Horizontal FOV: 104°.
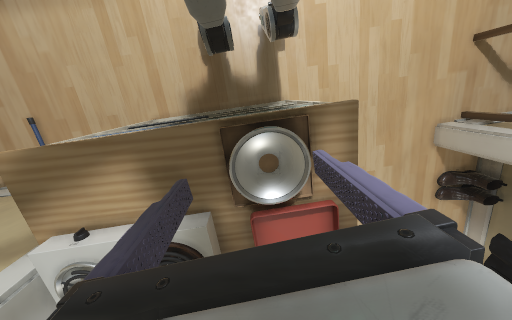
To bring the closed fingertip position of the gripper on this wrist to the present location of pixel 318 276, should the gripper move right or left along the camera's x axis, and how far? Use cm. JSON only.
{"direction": "right", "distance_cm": 2.3}

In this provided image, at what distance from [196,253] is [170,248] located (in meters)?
0.067

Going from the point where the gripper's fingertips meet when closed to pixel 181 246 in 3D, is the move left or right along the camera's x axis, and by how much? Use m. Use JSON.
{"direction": "left", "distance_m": 0.169}

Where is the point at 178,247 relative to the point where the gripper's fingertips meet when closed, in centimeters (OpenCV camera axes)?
(-17.6, 18.8, 26.3)

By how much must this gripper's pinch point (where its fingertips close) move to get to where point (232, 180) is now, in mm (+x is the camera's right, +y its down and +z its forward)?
(-50, 32, 261)

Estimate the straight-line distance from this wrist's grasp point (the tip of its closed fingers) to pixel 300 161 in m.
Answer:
0.292

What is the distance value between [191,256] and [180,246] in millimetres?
60

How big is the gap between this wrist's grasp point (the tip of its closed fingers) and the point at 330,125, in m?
0.347

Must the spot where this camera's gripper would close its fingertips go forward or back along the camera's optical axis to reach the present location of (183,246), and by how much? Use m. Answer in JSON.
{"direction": "forward", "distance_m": 0.265}

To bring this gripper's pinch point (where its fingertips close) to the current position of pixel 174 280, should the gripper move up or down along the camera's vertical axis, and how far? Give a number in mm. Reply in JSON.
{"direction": "down", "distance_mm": 25}

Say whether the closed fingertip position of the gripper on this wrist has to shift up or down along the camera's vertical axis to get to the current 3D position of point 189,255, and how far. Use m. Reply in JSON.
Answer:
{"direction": "down", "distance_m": 0.226}

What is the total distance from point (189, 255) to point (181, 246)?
59 millimetres

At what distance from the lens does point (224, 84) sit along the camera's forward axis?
1249 mm

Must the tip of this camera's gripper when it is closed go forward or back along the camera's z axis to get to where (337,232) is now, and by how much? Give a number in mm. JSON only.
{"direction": "back", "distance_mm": 134}

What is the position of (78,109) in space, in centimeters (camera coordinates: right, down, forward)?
(-109.8, -31.2, 125.1)

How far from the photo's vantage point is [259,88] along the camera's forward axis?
1.266 meters

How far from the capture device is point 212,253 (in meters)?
0.491

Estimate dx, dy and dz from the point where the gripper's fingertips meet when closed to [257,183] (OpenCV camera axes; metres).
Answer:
(0.008, 0.043, 0.295)

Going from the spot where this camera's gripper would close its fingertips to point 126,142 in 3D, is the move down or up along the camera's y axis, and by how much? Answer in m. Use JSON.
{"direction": "up", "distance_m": 0.057}

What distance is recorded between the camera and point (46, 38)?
1134mm
